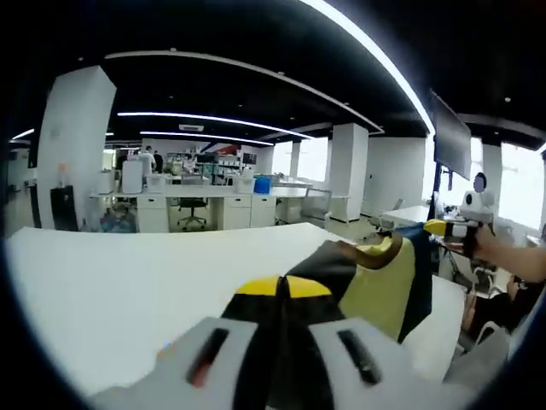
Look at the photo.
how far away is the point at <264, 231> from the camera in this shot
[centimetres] around 109.5 cm
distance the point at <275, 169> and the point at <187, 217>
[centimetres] around 328.2 cm
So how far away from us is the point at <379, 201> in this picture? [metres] around 4.876 m
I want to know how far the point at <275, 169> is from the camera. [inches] around 225.6 in
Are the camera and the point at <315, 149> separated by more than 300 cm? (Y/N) Y
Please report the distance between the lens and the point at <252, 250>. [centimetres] around 81.3 cm
